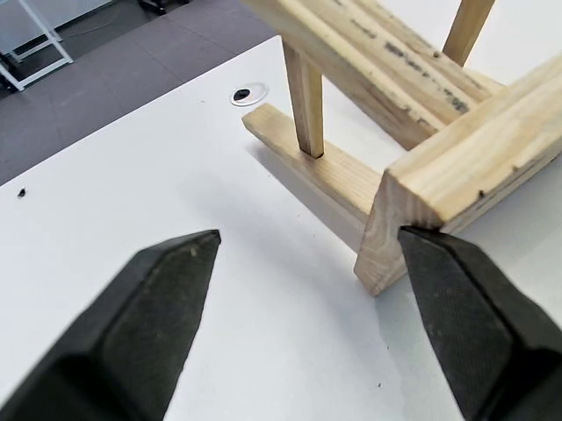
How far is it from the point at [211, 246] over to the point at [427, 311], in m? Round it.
0.07 meters
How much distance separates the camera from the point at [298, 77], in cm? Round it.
17 centimeters
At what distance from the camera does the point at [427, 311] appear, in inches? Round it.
3 inches
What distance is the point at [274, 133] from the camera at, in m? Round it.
0.25 meters
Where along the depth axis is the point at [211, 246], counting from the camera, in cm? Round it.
9 centimeters
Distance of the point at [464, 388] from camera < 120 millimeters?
yep
